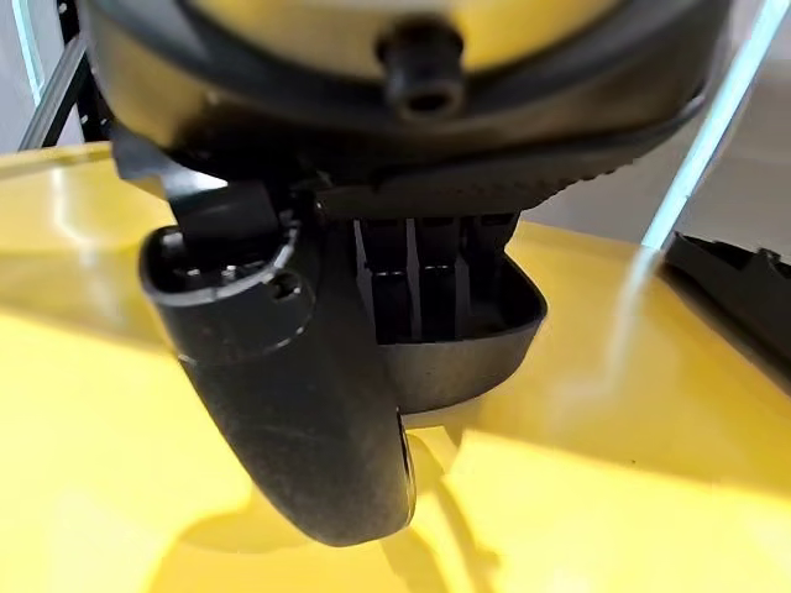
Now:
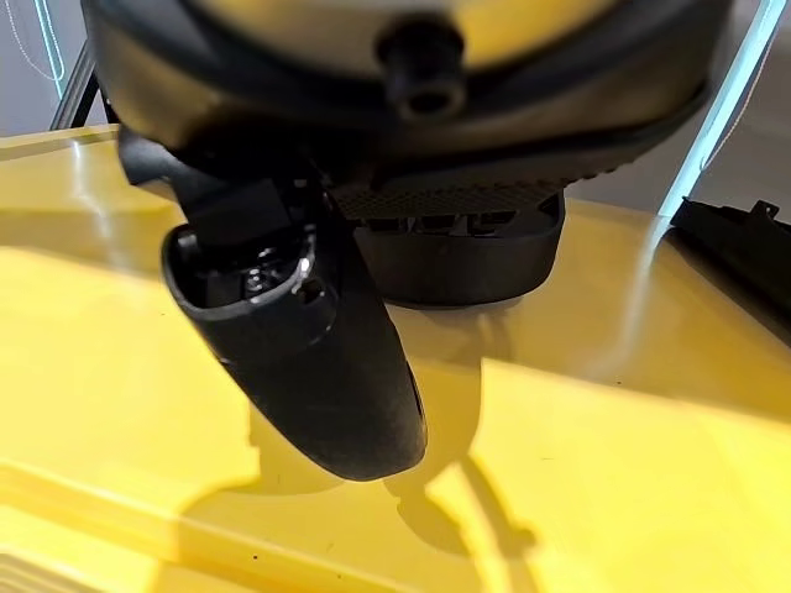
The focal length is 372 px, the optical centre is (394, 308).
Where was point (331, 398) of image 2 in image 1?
on the gripper
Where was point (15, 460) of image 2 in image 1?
out of view
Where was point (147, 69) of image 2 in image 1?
on the gripper
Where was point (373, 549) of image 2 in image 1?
out of view
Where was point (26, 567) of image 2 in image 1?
out of view
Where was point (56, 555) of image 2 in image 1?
out of view
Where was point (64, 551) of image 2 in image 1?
out of view
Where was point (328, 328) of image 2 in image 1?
on the gripper
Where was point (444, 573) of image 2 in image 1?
out of view
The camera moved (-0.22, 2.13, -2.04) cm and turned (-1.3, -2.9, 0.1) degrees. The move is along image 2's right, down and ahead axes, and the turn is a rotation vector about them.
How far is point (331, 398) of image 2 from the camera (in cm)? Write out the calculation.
Same point in image 1: it moves with the camera, so can't triangulate
Estimated depth ≈ 6.1 cm
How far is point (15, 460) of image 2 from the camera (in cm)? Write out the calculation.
Same point in image 1: out of view, so can't triangulate
Estimated depth ≈ 9.8 cm
